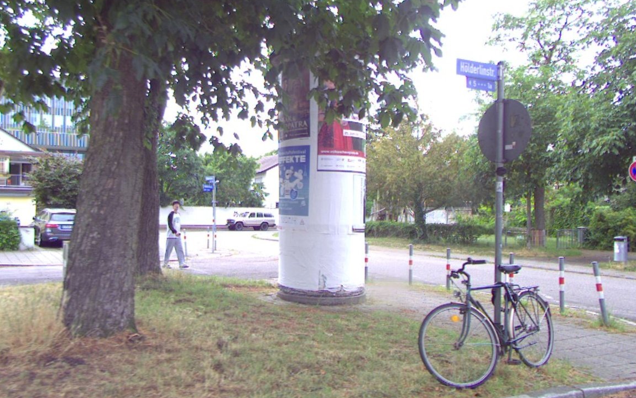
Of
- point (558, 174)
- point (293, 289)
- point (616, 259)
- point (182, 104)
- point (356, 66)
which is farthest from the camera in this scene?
point (558, 174)

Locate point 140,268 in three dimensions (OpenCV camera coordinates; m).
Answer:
(-2.92, 1.10, 8.62)

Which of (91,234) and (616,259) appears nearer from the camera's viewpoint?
(91,234)

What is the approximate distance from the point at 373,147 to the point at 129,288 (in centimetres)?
2100

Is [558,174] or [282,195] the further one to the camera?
[558,174]

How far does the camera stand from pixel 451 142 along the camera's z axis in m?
27.8

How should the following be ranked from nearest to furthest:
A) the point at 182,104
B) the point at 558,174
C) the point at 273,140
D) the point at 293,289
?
the point at 182,104, the point at 293,289, the point at 273,140, the point at 558,174

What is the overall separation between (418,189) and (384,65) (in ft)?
73.0

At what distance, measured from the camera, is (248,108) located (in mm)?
7409

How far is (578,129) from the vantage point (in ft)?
63.5

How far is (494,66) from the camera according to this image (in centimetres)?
557

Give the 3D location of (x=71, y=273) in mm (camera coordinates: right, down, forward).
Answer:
(-2278, 659, 4768)

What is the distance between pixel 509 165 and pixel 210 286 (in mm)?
18593

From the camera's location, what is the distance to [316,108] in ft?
27.4

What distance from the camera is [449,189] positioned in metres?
25.4

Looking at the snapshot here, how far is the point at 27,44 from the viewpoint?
492 cm

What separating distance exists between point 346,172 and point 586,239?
23.4 meters

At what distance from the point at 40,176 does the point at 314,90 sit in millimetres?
26687

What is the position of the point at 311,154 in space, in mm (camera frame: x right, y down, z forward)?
(-121, -643, 8348)

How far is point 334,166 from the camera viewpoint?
840 centimetres

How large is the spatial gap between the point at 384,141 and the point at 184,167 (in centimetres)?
2646

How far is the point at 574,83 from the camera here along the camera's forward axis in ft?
66.9

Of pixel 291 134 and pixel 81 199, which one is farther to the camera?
pixel 291 134
